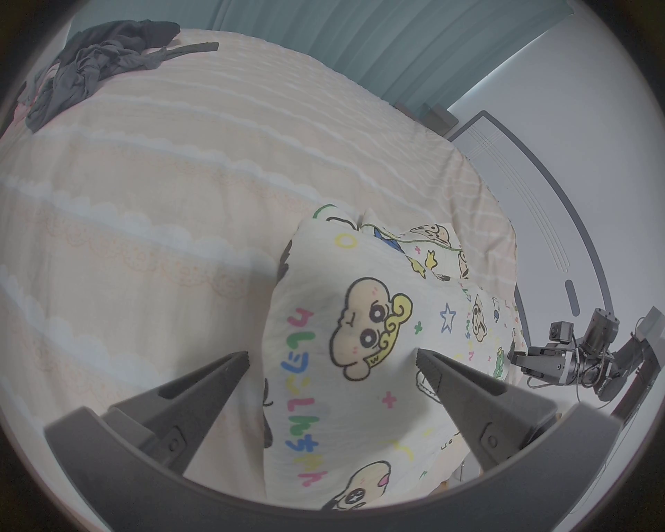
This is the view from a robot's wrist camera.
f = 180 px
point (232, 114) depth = 15 centimeters.
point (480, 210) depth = 47 centimeters.
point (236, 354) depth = 8 centimeters.
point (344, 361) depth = 7 centimeters.
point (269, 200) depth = 13 centimeters.
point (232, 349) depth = 8 centimeters.
